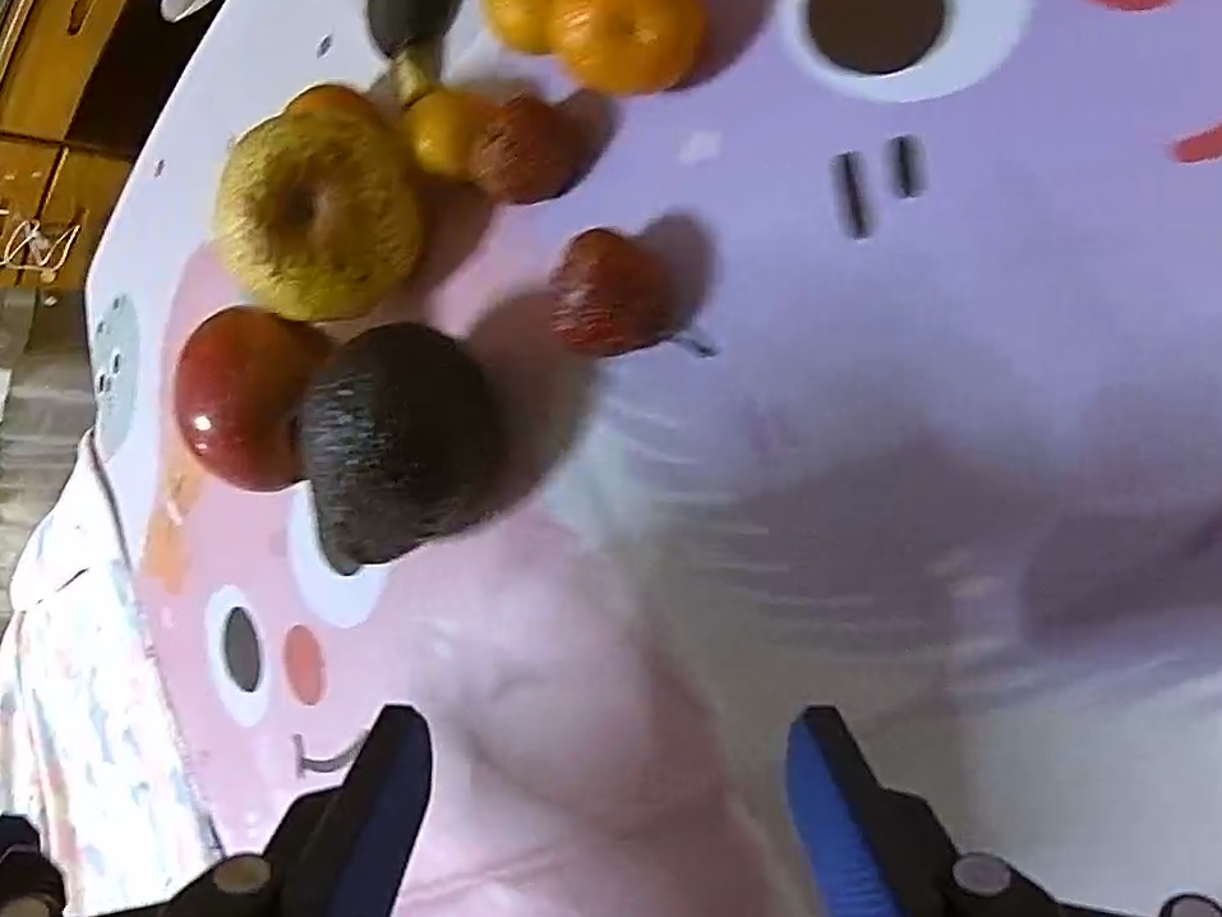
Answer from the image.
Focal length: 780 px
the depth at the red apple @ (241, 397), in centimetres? 23.2
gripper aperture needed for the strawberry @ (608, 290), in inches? 1.2
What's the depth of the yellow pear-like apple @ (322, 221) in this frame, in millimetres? 210
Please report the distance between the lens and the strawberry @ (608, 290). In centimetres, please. 18.1
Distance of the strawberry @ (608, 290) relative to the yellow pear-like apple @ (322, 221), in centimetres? 9.6
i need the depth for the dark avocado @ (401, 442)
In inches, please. 7.8
